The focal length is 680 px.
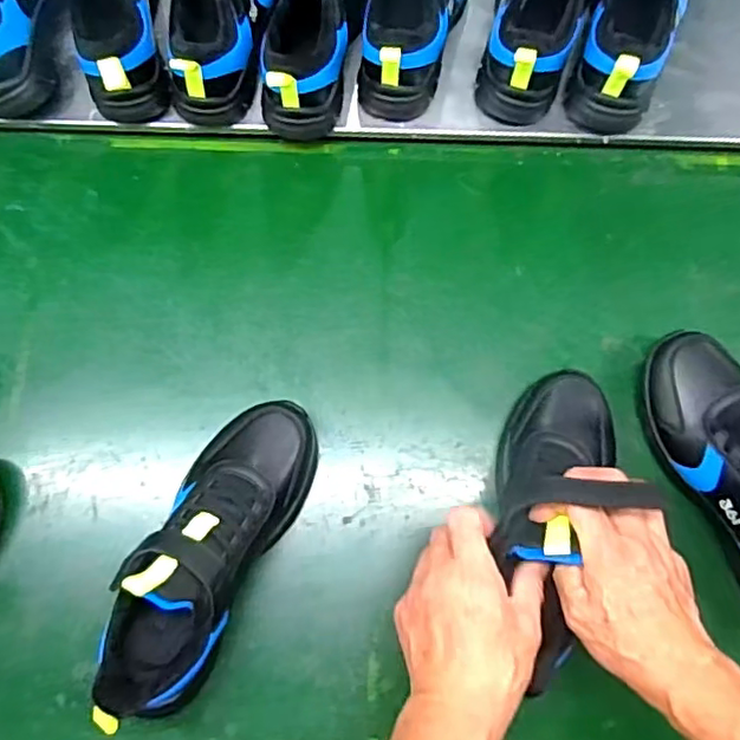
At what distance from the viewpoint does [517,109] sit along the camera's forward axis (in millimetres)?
662

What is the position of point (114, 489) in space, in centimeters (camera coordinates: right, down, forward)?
(-23.1, 10.6, 60.7)

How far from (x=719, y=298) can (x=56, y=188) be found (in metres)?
0.654

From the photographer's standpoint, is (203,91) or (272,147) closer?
(203,91)

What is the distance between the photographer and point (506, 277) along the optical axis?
2.163 feet

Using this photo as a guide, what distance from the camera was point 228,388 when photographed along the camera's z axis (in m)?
0.628

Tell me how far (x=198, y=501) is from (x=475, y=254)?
0.352 metres

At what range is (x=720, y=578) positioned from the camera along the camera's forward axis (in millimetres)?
592

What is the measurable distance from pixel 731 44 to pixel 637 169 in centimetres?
18.3

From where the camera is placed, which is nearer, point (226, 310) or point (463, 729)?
point (463, 729)

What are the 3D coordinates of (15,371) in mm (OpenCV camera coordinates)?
(-331, 0, 619)

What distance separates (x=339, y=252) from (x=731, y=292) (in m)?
0.371

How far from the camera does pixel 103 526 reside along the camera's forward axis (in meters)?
0.597

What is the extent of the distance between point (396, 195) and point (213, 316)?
21.9 centimetres

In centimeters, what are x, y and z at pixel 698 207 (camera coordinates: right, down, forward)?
(31.7, -16.0, 65.7)

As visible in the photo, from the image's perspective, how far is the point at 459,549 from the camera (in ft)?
1.509

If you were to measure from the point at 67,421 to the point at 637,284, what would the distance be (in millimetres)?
550

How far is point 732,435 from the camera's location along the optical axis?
556 millimetres

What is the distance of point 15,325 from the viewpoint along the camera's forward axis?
626 millimetres

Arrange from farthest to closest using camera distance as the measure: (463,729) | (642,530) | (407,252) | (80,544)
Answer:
(407,252)
(80,544)
(642,530)
(463,729)

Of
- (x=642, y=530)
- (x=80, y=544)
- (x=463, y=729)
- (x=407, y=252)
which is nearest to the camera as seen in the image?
(x=463, y=729)

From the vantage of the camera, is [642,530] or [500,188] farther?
[500,188]

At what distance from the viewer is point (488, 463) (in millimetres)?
621
